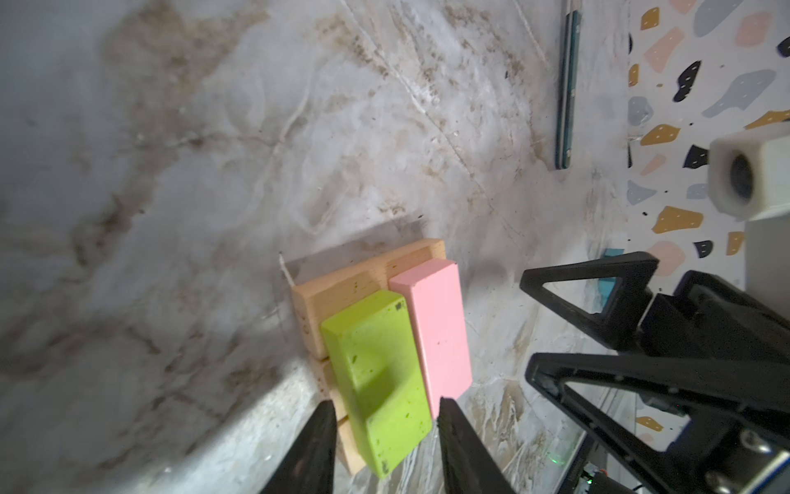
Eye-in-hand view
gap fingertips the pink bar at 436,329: 4 centimeters
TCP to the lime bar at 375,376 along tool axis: 1 centimeter
